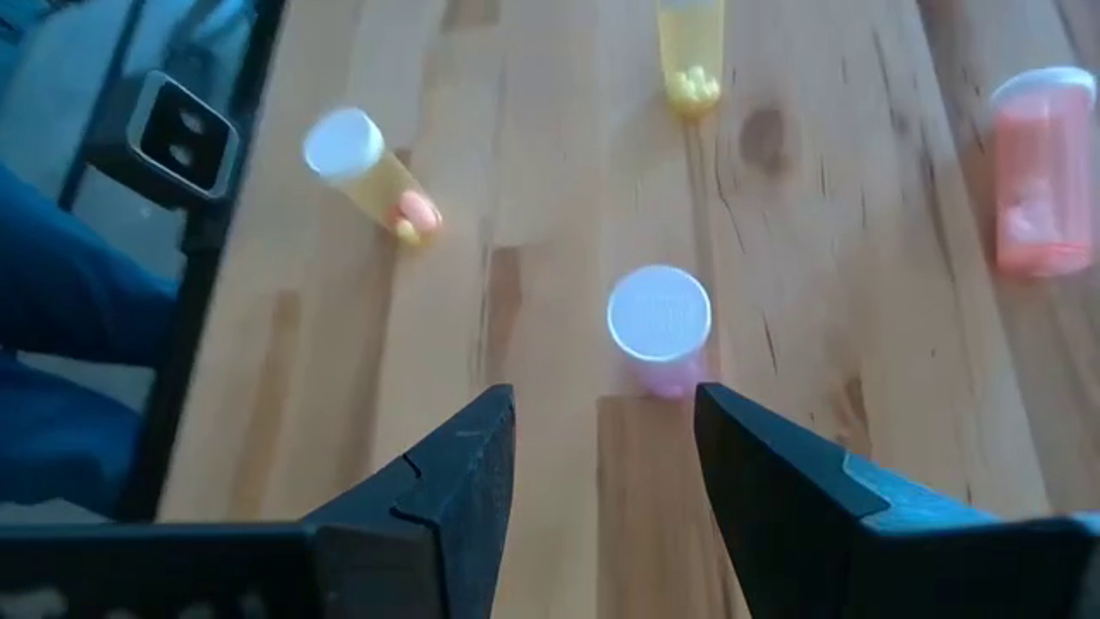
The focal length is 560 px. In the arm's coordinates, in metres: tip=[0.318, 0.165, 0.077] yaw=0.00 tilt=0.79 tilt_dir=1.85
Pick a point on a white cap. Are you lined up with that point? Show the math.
White cap: at (657, 327)
Going straight down, the gripper lands at: (660, 460)
Offset right in the picture ≈ 0.006 m
Offset up in the picture ≈ 0.028 m
Picture right, in the arm's axes = (cos(yaw), sin(yaw)) = (cos(0.00), sin(0.00)) = (1.000, 0.000)
Picture up, in the arm's axes = (-sin(yaw), cos(yaw)) = (0.000, 1.000)
Move = offset right * picture right + offset up * picture up = 0.006 * (1.000, 0.000) + 0.028 * (0.000, 1.000) = (0.006, 0.028) m
Target = tip + move = (0.318, 0.165) + (0.006, 0.028) = (0.324, 0.193) m
Distance to move = sqrt(0.006^2 + 0.028^2) = 0.029 m
Lined up (within 0.02 m)? 0.029 >= 0.02, so no
